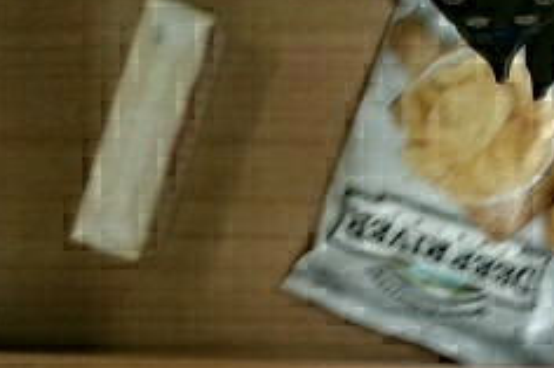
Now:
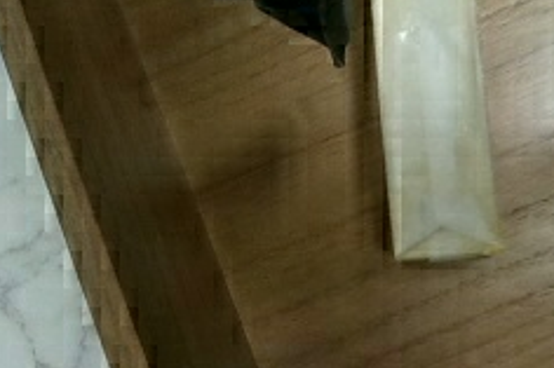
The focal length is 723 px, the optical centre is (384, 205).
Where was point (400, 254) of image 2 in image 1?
[75, 236]
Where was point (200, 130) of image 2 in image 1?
[9, 98]
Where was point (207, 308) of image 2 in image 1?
out of view
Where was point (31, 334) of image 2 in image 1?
out of view
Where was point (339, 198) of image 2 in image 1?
[79, 180]
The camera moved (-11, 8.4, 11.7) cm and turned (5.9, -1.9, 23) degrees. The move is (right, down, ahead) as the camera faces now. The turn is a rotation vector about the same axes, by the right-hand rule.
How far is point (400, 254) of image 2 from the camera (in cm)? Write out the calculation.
Match in image 1: (75, 236)
Lens distortion: small
Corrected for the turn = (75, 236) rotated by (-5.9, 1.9, -23) degrees = (149, 423)
Parallax in x = 149 - 400 = -251 px
Pixels from centre = 149 - 384 = -235 px
Depth = (focal length × move right - pixels from centre × move ahead) / parallax = (723 × (-11) - (-235) × 11.7) / (-251) = (-7953 - (-2749.5)) / (-251) = -5203.5 / (-251) = 20.7 cm
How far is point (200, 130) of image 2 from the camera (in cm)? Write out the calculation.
Match in image 1: (9, 98)
Lens distortion: small
Corrected for the turn = (9, 98) rotated by (-5.9, 1.9, -23) degrees = (41, 320)
Parallax in y = 320 - 130 = 190 px
Pixels from centre = 320 - 205 = 115 px
Depth = (focal length × move down - pixels from centre × move ahead) / parallax = (723 × 8.4 - 115 × 11.7) / 190 = (6073.2 - 1345.5) / 190 = 4727.7 / 190 = 24.9 cm
